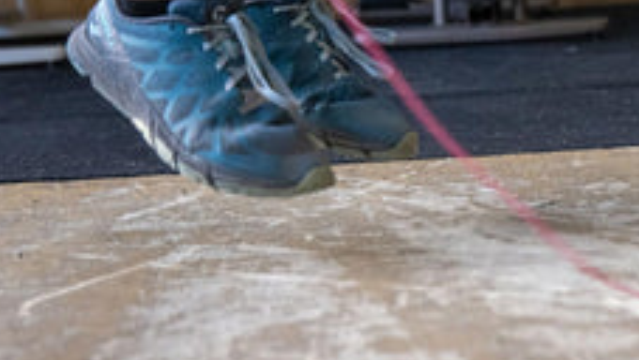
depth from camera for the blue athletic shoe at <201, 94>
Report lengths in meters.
1.57 metres
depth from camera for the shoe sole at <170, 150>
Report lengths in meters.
1.58 metres
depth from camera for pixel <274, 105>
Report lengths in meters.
1.55 metres
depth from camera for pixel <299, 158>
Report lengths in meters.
1.52 metres
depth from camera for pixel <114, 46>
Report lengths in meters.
1.64 metres
